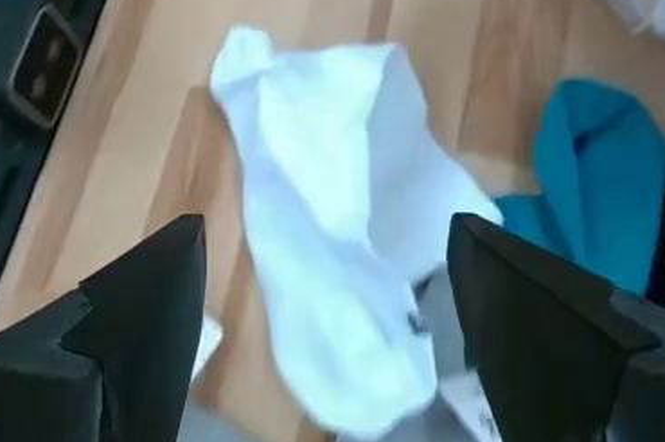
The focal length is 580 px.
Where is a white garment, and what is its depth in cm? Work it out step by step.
Pixel: (356, 189)
Opposite edges: (331, 49), (416, 411)
Apparent span = sqrt((416 - 331)**2 + (411 - 49)**2) = 372 px
Real span ~ 15.0 cm
Distance = focal length * real span / apparent span = 580 * 15.0 / 372 = 23.4 cm
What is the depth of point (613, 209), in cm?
24.1
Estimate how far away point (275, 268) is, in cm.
24.1
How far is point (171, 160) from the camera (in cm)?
27.2
